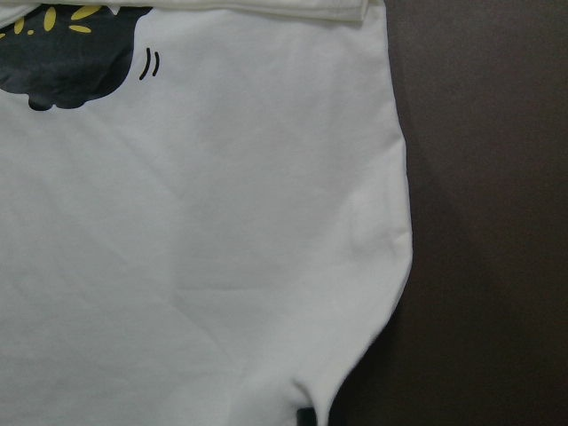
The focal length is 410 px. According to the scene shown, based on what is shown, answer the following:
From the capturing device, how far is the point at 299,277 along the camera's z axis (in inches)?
9.33

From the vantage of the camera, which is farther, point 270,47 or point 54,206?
point 54,206

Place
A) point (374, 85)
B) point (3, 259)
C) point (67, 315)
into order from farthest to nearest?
point (3, 259)
point (67, 315)
point (374, 85)

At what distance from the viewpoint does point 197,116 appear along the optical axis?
26.7cm

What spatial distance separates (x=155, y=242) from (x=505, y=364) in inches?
8.26

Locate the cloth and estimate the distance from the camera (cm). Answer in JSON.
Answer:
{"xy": [222, 222], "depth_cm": 25.4}

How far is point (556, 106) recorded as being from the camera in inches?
8.46

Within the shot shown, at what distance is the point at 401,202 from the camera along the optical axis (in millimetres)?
228

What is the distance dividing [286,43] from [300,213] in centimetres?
10.8

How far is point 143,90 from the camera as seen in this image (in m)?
0.279

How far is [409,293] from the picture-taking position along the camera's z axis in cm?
22.2

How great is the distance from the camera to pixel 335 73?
24.8 centimetres

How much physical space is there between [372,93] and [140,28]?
0.552ft

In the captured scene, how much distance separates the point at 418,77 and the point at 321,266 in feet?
0.399

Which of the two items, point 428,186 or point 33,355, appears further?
point 33,355

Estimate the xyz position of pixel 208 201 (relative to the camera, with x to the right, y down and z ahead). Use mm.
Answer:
(-48, -6, 258)

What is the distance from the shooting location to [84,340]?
26.5 cm

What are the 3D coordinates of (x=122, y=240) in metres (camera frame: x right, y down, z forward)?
(-0.106, 0.019, 0.269)
